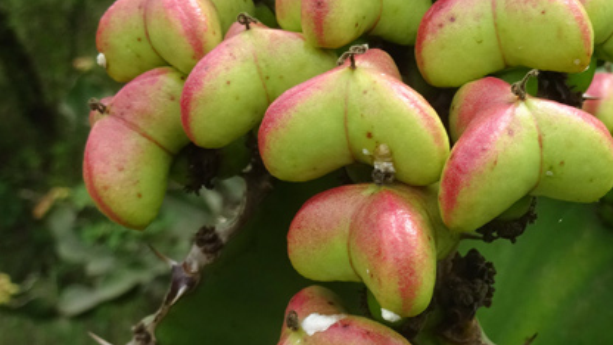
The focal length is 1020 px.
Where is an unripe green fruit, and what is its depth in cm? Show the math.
Position in the image: (354, 126)
Edge pixels: (260, 127), (442, 126)
Apparent span = √((442 - 260)² + (127 - 126)²) = 182 px
True span ≈ 2.1 cm
Depth = focal length · true span / apparent span = 1020 · 2.1 / 182 = 11.8 cm
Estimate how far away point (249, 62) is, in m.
0.127
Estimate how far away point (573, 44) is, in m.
0.123
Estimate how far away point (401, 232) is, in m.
0.112
